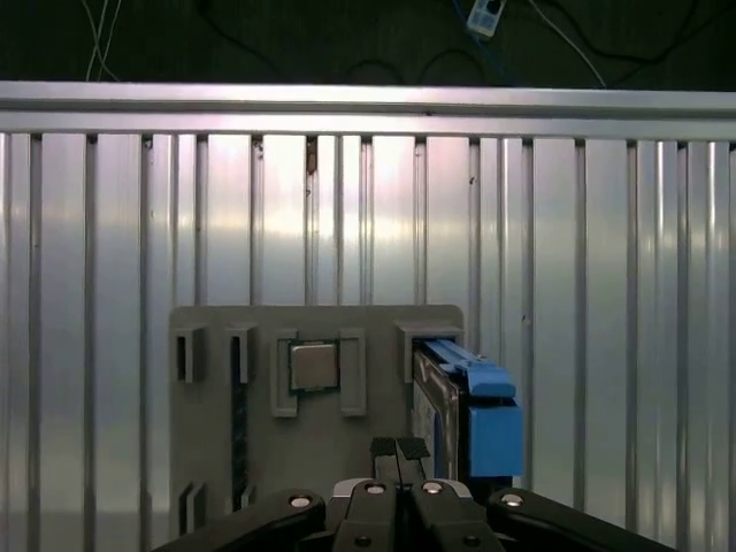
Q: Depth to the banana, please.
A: Not in view
